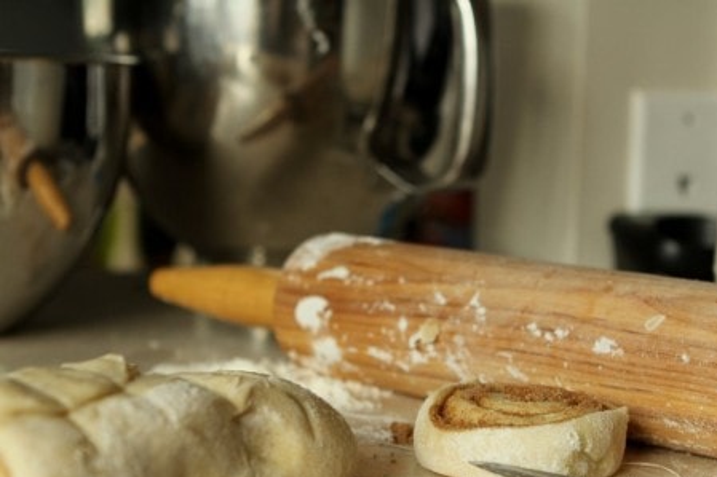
### how far away is the rolling pin tapered end from the camera in this shot
112.1 centimeters

### how far away is the white electrical outlet plate from the camera in this shot
137.1 centimeters

### how far away is point (211, 93) from the camera in this shot
117.4 centimeters

